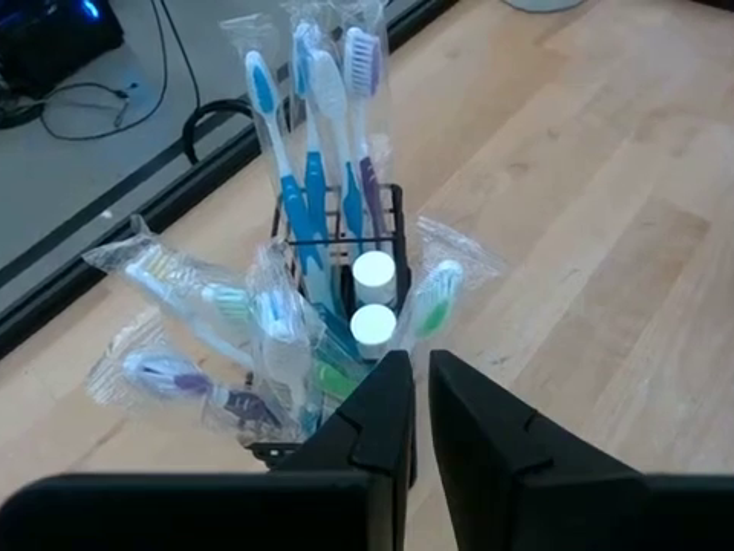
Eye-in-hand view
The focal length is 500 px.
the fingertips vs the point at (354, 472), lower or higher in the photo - higher
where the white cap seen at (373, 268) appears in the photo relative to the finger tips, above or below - above
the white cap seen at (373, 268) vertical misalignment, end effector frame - down 2.6 centimeters
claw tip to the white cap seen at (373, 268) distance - 14.9 centimeters
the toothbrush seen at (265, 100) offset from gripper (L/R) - left 6.0 centimeters
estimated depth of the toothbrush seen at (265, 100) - 23.4 centimeters
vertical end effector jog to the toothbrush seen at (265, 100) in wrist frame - up 5.6 centimeters
